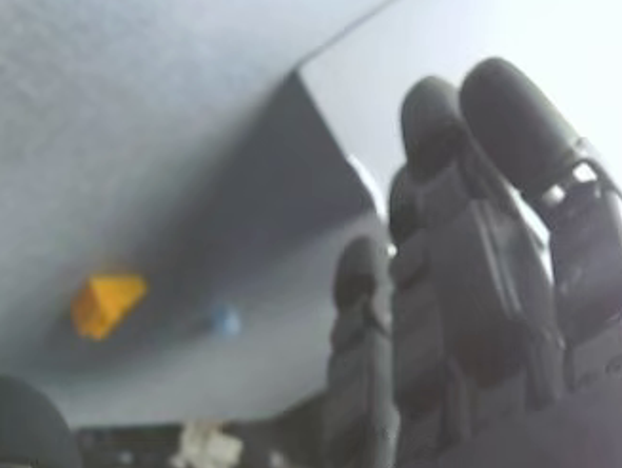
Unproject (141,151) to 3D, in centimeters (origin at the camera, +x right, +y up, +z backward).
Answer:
(-7.2, 3.4, -29.4)

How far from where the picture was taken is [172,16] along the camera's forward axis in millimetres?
241

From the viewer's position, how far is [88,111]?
261mm

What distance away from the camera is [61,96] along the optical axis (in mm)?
249

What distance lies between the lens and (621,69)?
0.23 m

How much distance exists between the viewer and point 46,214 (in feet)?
0.99

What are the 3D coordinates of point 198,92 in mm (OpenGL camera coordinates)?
(-45, 56, -278)

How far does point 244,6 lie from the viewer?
0.25m

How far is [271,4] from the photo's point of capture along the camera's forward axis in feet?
0.84

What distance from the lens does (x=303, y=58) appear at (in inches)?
11.32

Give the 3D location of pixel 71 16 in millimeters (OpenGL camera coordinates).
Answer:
(-75, 67, -223)

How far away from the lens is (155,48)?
9.82 inches
